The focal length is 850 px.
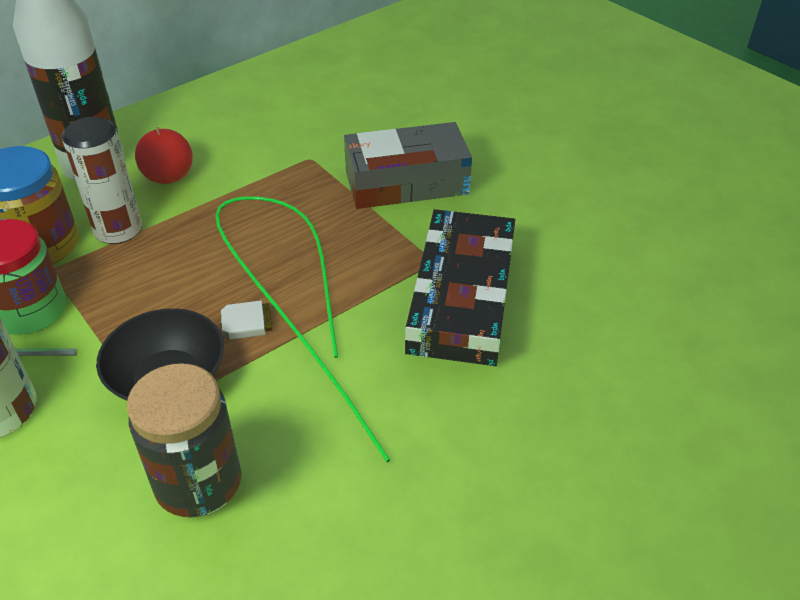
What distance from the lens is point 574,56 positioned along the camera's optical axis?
1228mm

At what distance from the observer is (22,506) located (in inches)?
27.58

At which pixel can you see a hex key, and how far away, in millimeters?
(47,351), 813 millimeters

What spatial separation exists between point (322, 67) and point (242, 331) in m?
0.526

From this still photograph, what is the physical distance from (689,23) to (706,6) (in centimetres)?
15.5

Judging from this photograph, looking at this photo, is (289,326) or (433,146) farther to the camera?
(433,146)

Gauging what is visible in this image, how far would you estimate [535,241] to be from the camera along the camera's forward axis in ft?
3.079

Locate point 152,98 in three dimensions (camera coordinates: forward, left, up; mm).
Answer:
(1144, 335, 273)

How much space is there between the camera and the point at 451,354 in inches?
31.79

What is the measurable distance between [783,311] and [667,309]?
11.8cm

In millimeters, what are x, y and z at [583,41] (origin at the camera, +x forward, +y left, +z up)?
(1259, -273, 385)

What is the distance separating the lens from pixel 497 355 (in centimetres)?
79.7

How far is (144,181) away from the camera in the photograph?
101.4 centimetres

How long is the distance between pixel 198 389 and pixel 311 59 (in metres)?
0.713

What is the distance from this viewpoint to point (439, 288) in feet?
2.720

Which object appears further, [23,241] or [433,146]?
[433,146]

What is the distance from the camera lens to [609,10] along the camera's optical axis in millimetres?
1330

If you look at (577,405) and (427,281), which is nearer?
(577,405)
